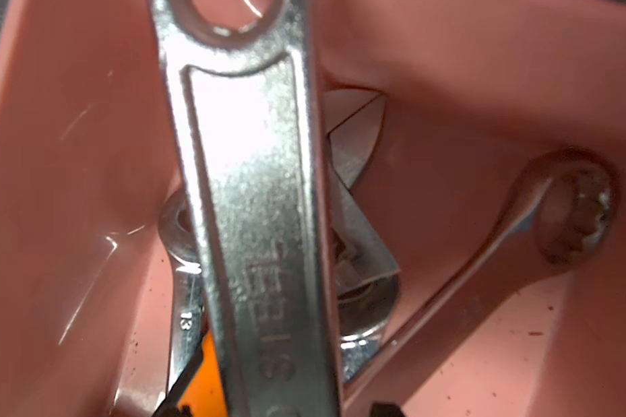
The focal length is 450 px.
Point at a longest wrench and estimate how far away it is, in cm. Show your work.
Position in the image: (259, 200)
Opposite edges: (195, 241), (328, 228)
Span in the image = sqrt((328 - 195)^2 + (241 - 228)^2) = 134 px
Physical span ≈ 2.4 cm
Distance from the camera = focal length * physical span / span in the image = 450 * 2.4 / 134 = 8.1 cm
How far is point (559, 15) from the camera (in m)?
0.076
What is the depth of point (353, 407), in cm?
12.5
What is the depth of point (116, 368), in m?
0.164
